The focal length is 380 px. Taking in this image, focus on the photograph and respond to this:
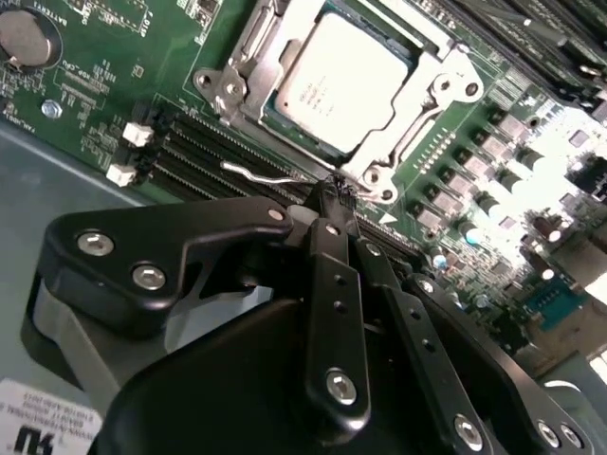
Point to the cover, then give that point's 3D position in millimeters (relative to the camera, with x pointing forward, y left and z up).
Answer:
[422,71], at (144, -47, 60)

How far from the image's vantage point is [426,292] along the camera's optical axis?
0.373ft

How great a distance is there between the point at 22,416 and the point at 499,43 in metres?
0.192

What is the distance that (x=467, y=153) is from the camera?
0.536 feet

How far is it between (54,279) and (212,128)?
0.354 feet

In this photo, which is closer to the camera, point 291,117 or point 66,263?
point 66,263

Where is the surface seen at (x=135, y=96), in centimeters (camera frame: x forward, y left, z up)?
(15.9, 7.1, 5.5)

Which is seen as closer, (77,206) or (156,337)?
(156,337)

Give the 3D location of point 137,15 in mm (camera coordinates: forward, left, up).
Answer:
(144, 64, 82)

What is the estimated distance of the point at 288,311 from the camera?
0.279ft

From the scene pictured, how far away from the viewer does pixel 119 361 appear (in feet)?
0.214

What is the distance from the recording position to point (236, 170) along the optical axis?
170mm

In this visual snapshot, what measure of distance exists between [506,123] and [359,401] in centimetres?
13.7

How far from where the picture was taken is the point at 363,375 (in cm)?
6.8

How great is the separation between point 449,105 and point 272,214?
0.096m

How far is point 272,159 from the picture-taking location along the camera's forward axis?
0.554ft

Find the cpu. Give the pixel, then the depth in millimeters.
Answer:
[336, 81], 146 millimeters

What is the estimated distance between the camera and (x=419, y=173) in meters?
0.171

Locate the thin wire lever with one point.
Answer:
[233, 167]

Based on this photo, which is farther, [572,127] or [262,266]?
[572,127]
